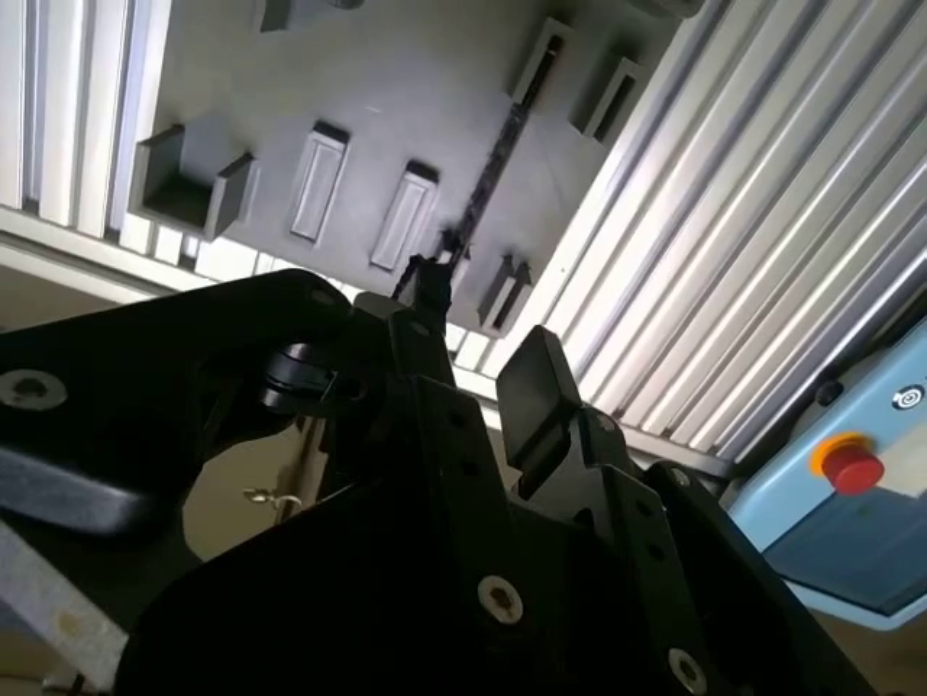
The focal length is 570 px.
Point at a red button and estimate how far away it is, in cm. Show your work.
Pixel: (855, 470)
Endpoints: (831, 482), (872, 455)
Apparent span = sqrt((872 - 831)**2 + (482 - 455)**2) = 49 px
True span ~ 2.6 cm
Distance = focal length * true span / apparent span = 570 * 2.6 / 49 = 30.2 cm
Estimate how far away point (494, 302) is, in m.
0.30
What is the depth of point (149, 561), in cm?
6.4
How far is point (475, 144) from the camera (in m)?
0.28
